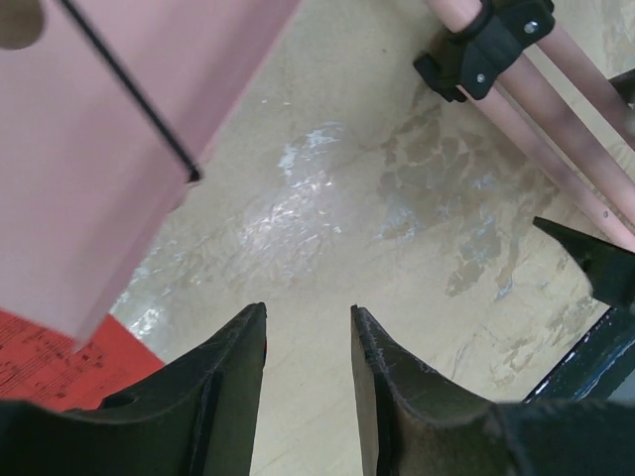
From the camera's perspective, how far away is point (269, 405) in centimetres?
28.5

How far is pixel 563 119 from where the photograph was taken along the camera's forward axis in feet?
0.800

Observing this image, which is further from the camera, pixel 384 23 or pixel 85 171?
pixel 384 23

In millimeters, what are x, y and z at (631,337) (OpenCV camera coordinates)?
(348, 110, 456)

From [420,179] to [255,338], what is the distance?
7.40 inches

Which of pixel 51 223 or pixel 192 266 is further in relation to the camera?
pixel 192 266

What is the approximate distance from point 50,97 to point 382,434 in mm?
191

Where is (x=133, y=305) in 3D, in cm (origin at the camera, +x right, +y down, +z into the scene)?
(-9.7, 3.6, 22.7)

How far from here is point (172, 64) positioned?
19.4 cm

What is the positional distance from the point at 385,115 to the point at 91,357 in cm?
21.1

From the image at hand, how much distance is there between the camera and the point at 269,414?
11.33 inches

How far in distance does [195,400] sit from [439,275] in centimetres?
26.4

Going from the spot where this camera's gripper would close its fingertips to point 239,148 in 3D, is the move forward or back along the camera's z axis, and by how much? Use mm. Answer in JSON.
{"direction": "forward", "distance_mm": 76}

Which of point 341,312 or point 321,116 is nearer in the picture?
point 321,116

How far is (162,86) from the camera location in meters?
0.196

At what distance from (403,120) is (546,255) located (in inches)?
7.70

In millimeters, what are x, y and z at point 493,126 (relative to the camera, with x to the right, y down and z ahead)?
(122, -77, 290)

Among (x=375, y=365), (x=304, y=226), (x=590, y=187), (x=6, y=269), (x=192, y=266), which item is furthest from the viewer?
(x=590, y=187)

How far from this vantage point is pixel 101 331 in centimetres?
22.3

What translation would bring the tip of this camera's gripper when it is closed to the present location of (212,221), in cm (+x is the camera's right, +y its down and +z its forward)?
(-5.2, -3.4, 8.2)

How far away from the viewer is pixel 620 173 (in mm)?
273

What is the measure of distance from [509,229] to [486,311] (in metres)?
0.071

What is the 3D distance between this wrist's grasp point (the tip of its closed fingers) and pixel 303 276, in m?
0.117

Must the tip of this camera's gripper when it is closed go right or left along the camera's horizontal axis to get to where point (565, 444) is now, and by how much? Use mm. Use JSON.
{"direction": "right", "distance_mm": 22}

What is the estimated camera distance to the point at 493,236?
32.4cm

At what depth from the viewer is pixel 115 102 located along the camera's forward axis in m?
0.191

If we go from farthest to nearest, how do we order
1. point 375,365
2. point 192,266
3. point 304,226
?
point 304,226 > point 192,266 > point 375,365
